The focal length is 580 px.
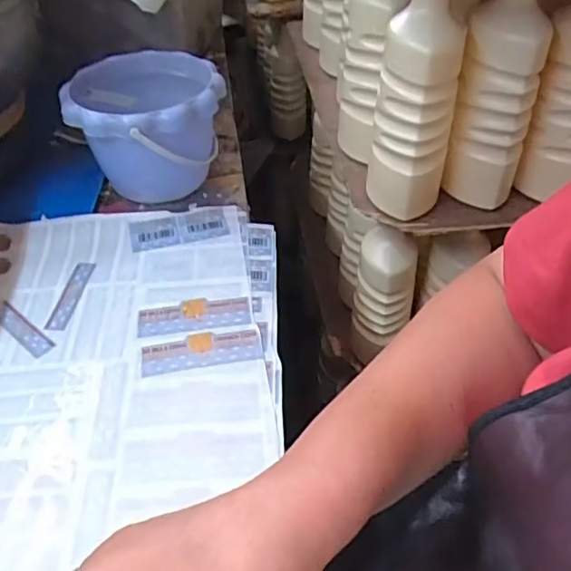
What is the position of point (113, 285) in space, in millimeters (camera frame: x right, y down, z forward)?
(-155, 0, 528)

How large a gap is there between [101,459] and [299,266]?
784 millimetres

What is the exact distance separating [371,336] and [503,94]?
0.35 meters

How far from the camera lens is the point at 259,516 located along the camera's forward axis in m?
0.22

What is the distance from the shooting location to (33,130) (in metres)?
0.67

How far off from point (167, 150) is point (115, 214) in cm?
9.3

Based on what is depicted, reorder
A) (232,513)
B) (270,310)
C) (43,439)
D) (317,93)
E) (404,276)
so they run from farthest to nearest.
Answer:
(317,93) > (404,276) > (270,310) > (43,439) > (232,513)

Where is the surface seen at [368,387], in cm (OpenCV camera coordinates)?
(4.1, 5.1, 29.1)

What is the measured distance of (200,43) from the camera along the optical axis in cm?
86.5

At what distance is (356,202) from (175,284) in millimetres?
221

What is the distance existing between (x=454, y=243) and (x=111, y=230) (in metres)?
0.40

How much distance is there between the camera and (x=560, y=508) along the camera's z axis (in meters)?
0.20

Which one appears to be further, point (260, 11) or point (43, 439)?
point (260, 11)

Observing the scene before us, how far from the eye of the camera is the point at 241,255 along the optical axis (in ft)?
1.83

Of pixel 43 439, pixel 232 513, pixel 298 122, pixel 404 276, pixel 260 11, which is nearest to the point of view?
pixel 232 513

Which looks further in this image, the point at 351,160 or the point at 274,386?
the point at 351,160

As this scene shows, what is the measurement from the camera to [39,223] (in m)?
0.59

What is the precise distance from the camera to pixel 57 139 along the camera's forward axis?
0.70 m

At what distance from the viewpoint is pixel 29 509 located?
1.222ft

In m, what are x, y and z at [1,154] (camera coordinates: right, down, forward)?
(-0.306, -0.141, 0.629)

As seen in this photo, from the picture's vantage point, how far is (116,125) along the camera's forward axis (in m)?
0.53

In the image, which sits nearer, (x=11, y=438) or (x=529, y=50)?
(x=11, y=438)

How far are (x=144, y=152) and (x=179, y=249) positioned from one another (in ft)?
0.32
